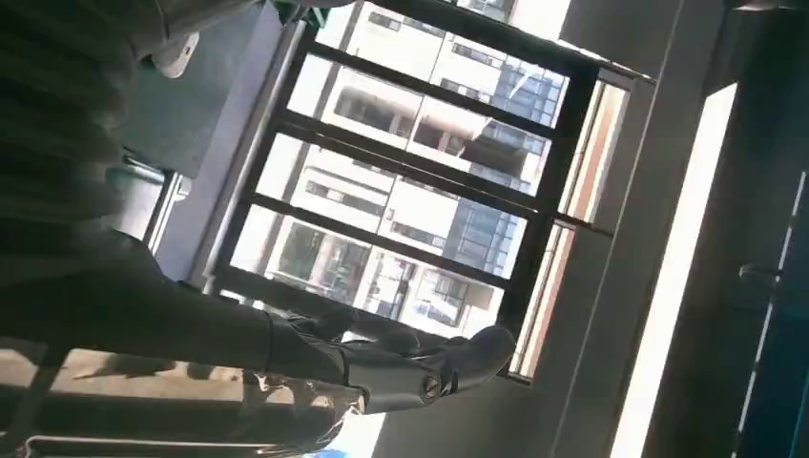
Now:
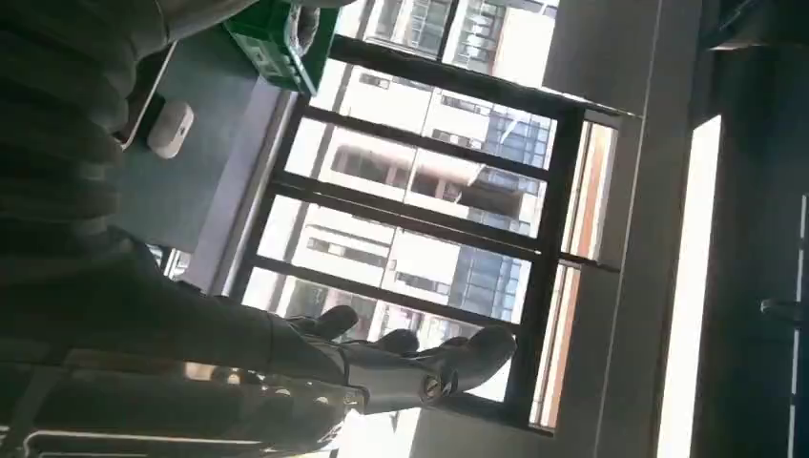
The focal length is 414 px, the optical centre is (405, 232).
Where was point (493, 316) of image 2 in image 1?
[485, 270]
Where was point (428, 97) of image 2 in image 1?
[439, 44]
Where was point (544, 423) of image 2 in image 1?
[523, 372]
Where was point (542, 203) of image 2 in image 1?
[544, 164]
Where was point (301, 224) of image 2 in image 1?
[301, 166]
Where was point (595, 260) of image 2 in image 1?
[591, 223]
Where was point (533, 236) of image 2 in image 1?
[532, 195]
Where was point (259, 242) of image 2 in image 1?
[259, 179]
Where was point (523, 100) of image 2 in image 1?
[537, 54]
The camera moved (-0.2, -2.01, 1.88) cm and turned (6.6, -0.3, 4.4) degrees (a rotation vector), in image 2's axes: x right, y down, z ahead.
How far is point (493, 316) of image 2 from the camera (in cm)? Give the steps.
In image 1: (485, 270)
Lens distortion: small
Corrected for the turn = (485, 270) rotated by (-6.6, 0.3, -4.4) degrees = (493, 312)
Shift in y = 312 - 316 = -4 px, too small to triangulate
Depth ≈ 275.2 cm
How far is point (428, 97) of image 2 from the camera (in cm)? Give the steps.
In image 1: (439, 44)
Lens distortion: small
Corrected for the turn = (439, 44) rotated by (-6.6, 0.3, -4.4) degrees = (428, 97)
Shift in x = 428 - 428 = 0 px, too small to triangulate
Depth ≈ 300.1 cm
